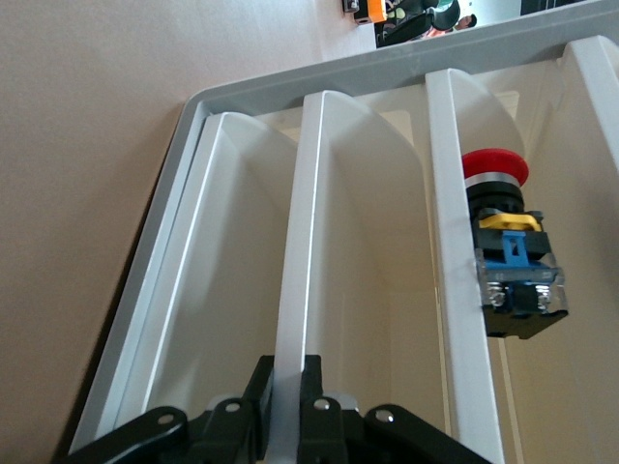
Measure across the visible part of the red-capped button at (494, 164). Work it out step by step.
Actual span ≈ 2.9 cm
Opposite edges: (463, 161), (528, 168)
Apparent span = √((528 − 463)² + (168 − 161)²) = 65 px
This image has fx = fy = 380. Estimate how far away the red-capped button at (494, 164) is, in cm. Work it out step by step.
Depth = focal length × actual span / apparent span = 380 × 2.9 / 65 = 17.0 cm
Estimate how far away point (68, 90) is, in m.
0.158
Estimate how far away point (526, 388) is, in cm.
26.4
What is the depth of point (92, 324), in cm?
16.4
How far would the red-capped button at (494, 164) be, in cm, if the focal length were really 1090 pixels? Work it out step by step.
Depth = focal length × actual span / apparent span = 1090 × 2.9 / 65 = 48.6 cm
